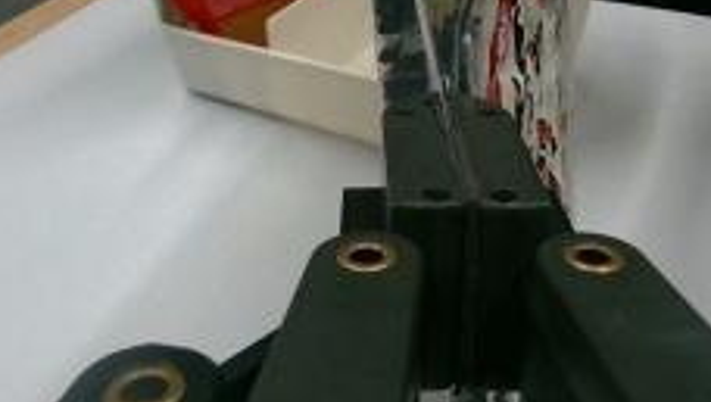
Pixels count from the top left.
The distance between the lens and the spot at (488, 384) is 0.10 m.
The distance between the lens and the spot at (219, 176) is 0.36 m.
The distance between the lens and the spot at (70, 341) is 0.28 m.
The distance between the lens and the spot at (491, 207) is 0.08 m.
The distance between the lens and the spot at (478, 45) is 0.13 m.
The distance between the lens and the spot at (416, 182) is 0.09 m.
